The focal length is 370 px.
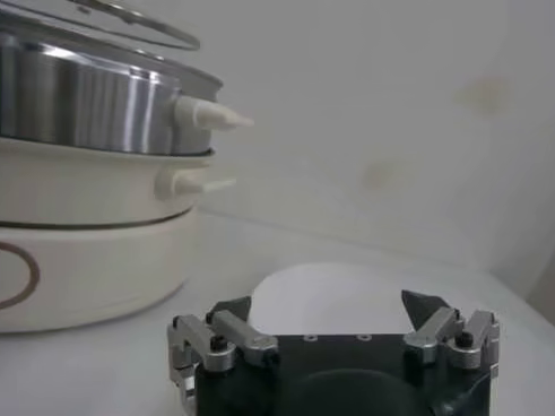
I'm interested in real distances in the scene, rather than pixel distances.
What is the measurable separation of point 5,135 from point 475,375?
0.300 metres

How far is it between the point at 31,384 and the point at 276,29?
0.609 m

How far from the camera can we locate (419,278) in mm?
589

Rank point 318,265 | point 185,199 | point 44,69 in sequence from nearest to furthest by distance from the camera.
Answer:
point 44,69
point 185,199
point 318,265

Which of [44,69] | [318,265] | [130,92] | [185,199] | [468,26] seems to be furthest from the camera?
[468,26]

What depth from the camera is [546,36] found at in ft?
1.999

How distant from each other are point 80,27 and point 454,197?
0.633m

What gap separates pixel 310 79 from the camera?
26.23 inches

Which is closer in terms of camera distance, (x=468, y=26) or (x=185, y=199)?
(x=185, y=199)

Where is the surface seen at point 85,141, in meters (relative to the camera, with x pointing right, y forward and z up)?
(-0.135, 0.275, 0.046)

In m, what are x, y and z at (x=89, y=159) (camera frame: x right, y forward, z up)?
(-0.132, 0.277, 0.034)

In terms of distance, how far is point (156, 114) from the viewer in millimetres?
305

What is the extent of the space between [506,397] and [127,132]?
38.3 centimetres

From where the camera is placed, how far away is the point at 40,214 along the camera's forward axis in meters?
0.274

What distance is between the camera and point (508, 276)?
2.300 ft

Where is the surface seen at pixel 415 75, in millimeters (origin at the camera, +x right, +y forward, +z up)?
(245, 644, 236)

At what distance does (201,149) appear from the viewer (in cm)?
37.5

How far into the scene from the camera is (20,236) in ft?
0.885

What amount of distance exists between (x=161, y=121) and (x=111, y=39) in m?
0.065

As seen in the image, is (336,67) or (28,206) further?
(336,67)

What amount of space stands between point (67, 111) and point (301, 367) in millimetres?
234

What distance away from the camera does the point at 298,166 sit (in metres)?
0.694
